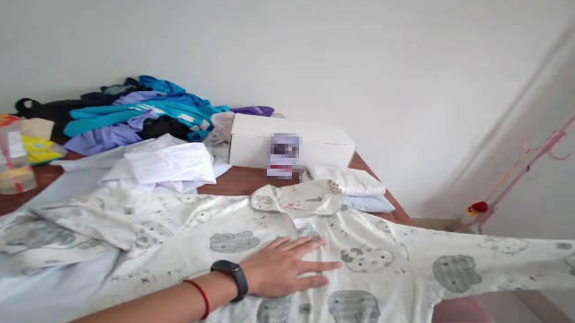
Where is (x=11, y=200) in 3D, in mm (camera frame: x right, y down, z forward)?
(-532, 103, 569)

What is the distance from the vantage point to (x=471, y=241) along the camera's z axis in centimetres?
45.3

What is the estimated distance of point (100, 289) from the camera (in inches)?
14.57

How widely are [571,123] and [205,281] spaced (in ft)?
5.074

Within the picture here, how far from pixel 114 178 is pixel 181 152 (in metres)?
0.152

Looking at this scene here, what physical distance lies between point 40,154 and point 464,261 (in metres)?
0.897

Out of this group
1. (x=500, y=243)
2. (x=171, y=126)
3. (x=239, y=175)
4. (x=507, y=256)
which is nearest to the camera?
(x=507, y=256)

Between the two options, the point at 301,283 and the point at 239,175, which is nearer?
the point at 301,283

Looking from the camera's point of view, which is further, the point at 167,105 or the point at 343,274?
the point at 167,105

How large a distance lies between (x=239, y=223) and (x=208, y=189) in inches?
5.75

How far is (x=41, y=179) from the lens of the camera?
0.622 meters

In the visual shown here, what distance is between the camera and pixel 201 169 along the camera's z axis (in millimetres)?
653

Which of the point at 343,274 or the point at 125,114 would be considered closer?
the point at 343,274

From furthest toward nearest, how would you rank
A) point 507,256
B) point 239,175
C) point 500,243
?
point 239,175 → point 500,243 → point 507,256

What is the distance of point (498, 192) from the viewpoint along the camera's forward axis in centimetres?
130.0

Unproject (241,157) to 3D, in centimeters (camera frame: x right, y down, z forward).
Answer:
(-12.1, -1.2, 74.8)

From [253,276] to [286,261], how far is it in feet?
0.196

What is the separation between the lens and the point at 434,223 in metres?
1.621

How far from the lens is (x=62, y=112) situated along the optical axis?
783 mm

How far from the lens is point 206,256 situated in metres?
0.446

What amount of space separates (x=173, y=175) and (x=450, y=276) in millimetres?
571

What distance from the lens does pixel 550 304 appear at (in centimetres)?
116.5

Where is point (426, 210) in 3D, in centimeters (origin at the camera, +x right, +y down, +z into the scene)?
(82.2, 38.2, 155.5)
